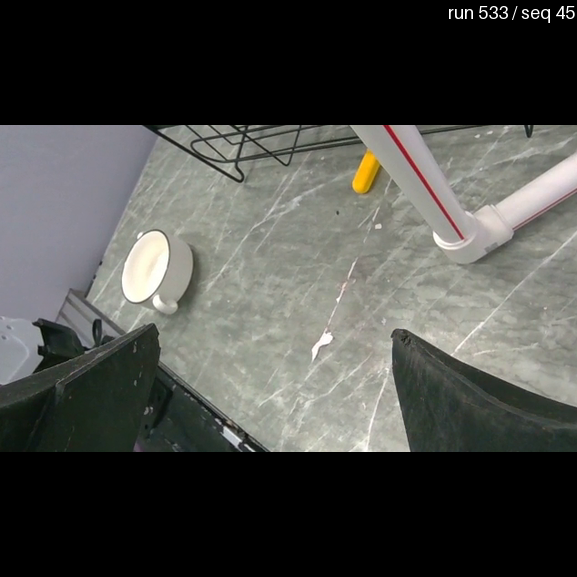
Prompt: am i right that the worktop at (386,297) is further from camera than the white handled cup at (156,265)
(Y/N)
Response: N

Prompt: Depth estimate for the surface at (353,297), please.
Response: 39.6 centimetres

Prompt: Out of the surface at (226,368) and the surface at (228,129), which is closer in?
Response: The surface at (226,368)

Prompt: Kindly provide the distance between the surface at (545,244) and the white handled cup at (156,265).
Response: 45.1 centimetres

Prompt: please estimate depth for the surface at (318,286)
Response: 42.4 centimetres

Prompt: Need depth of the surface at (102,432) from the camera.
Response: 10.6 centimetres

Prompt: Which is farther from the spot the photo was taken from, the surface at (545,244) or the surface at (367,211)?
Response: The surface at (367,211)

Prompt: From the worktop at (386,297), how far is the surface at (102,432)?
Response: 30.6 centimetres

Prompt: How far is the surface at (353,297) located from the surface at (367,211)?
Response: 9.4 centimetres

